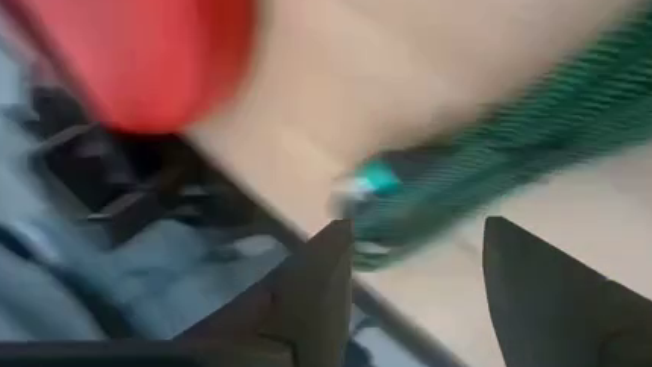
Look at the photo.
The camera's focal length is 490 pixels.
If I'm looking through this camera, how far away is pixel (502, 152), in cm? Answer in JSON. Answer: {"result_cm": 10.7}
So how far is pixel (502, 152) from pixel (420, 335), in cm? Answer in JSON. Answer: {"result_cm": 10.1}
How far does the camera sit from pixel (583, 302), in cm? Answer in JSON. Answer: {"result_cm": 6.5}
